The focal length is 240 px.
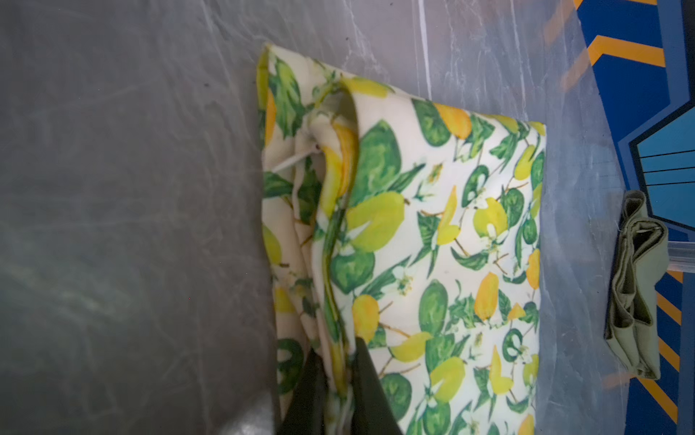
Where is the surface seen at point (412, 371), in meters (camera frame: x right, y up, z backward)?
(0.034, -0.070, -0.114)

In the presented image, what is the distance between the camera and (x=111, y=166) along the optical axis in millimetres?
68

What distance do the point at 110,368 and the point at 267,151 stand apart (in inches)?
2.91

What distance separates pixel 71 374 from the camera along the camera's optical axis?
0.210 ft

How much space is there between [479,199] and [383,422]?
4.45 inches

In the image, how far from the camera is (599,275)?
1.133ft

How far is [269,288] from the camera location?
3.62 inches

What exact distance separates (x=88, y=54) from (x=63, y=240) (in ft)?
0.15

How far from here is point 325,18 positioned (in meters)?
0.11

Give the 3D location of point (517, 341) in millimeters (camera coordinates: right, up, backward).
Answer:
(123, -83, -169)

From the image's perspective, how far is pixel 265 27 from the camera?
0.301 ft

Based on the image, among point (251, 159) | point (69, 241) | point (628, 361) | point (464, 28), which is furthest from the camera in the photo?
point (628, 361)

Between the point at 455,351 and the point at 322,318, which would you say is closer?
the point at 322,318

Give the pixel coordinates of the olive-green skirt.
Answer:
(635,285)

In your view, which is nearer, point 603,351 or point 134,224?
point 134,224

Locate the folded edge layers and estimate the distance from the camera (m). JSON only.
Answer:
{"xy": [340, 263], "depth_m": 0.082}

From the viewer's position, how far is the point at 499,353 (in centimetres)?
15.6

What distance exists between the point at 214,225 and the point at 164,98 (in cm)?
3.9

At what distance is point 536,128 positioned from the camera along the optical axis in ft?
0.53
